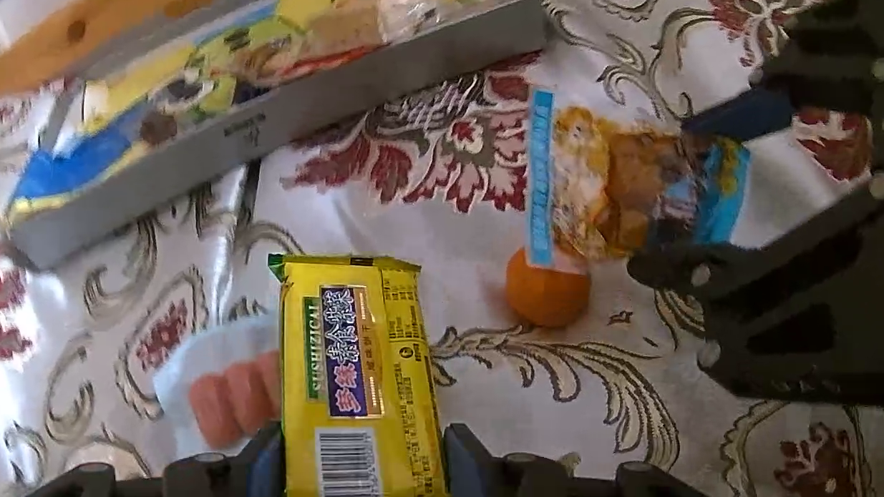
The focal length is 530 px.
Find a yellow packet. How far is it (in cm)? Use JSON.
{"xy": [358, 409], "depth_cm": 15.2}
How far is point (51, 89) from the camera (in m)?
0.402
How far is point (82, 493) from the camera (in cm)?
8.1
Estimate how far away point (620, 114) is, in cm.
23.6
